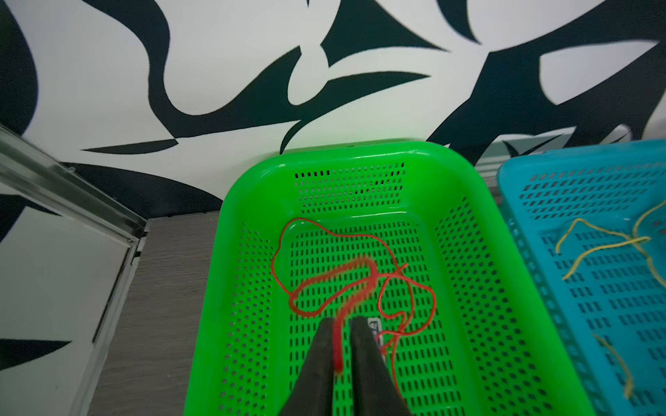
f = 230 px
For the fingers to point right at the green basket at (x=486, y=363), the wrist-cam view says move down.
Straight-line range from the fingertips to the blue basket at (x=600, y=184): 34.3 cm.
The forward offset of the green basket at (x=486, y=363) from the gripper's fingertips along the approach axis is 6.4 cm.
To center on the green basket at (x=486, y=363), the arm must translate right.
